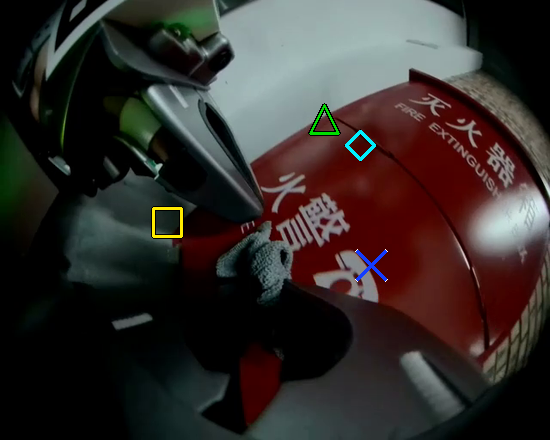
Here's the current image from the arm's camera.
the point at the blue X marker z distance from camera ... 0.077 meters
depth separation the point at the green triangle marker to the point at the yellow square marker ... 0.085 meters
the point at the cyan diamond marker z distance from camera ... 0.109 meters
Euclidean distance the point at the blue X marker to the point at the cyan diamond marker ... 0.114 meters
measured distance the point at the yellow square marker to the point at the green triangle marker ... 0.339 meters
